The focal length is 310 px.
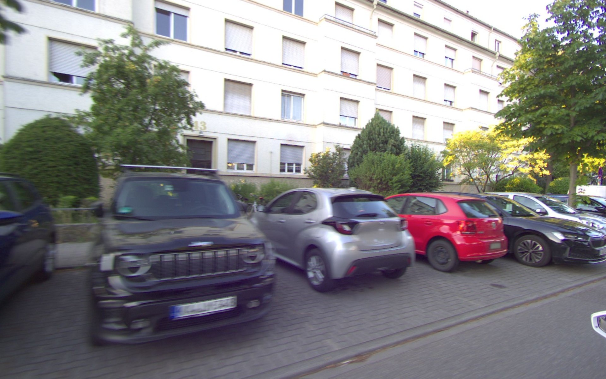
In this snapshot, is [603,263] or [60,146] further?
[60,146]

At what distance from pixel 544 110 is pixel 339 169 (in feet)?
29.6

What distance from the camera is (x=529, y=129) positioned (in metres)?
9.88

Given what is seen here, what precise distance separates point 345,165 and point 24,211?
17027 mm

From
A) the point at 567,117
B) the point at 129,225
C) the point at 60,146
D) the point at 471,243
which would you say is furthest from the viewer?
the point at 567,117

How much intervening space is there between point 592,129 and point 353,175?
8.46 m

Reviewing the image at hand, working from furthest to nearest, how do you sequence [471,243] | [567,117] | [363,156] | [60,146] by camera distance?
[363,156] → [567,117] → [60,146] → [471,243]

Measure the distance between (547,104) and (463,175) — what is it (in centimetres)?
1870

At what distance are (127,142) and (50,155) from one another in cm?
193

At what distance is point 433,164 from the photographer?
615 inches

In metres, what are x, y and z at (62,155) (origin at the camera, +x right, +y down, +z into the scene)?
(-6.42, -0.93, 8.23)

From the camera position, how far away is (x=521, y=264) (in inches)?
259

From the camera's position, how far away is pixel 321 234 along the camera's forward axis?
14.7 feet

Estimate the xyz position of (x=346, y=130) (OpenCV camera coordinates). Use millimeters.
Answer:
(2574, -3658, 19454)

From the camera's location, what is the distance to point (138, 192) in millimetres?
4213

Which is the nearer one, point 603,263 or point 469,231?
point 469,231

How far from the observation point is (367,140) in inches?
619

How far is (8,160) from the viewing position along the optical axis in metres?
7.82

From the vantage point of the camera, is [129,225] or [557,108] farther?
[557,108]

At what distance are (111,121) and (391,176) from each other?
35.2ft

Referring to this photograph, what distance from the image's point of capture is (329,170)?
17.2 metres

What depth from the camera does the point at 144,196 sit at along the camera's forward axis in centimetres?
439

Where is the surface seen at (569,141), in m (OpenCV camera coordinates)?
(8.63, -1.58, 10.15)
